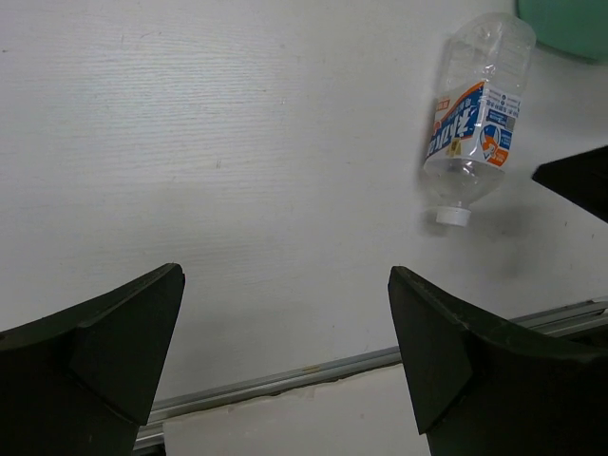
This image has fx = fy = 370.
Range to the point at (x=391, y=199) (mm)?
It's about 379 millimetres away.
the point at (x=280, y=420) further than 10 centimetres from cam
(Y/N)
Y
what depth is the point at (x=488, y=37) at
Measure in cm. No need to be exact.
It's about 34 centimetres away.
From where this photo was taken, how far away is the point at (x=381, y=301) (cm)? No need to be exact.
About 39 centimetres.
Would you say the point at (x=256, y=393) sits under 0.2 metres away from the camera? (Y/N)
N
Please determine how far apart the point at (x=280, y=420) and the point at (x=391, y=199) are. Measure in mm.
About 243 millimetres.
